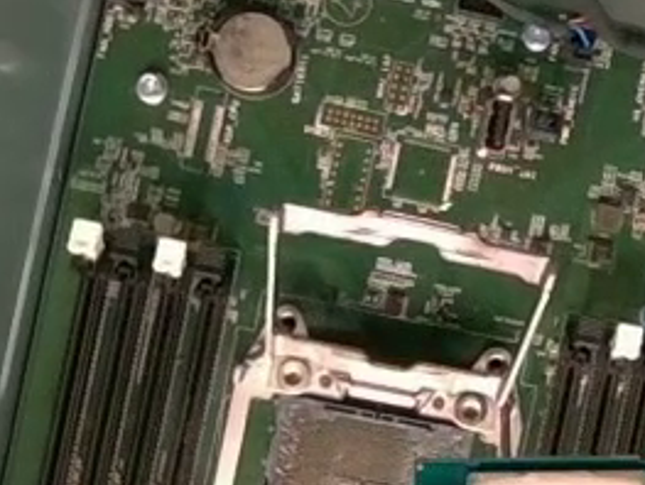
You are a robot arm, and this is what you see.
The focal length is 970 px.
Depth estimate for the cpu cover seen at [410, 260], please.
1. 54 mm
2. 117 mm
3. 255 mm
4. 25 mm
3. 255 mm
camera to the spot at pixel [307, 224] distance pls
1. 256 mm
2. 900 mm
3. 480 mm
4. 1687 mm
1. 256 mm
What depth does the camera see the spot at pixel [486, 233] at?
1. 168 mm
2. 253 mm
2. 253 mm
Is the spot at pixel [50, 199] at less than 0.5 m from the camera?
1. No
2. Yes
2. Yes
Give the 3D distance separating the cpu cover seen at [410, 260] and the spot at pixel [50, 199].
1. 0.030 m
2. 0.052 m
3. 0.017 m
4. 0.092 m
4. 0.092 m
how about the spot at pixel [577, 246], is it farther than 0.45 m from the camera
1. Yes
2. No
2. No
